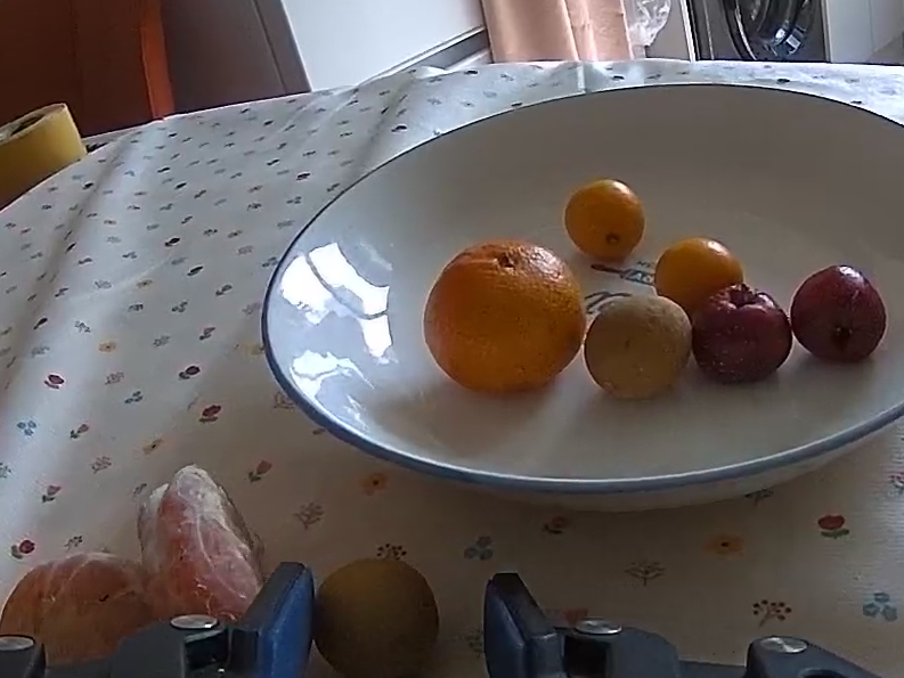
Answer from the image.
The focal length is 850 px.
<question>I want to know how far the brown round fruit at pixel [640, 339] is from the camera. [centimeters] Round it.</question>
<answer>20 centimeters.</answer>
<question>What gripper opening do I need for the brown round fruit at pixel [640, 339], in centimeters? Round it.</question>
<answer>3 centimeters.</answer>
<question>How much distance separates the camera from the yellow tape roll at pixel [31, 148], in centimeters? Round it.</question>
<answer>53 centimeters.</answer>
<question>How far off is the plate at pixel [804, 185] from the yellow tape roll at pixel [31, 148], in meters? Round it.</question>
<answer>0.48 meters.</answer>
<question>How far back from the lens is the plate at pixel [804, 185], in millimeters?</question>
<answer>246 millimeters.</answer>
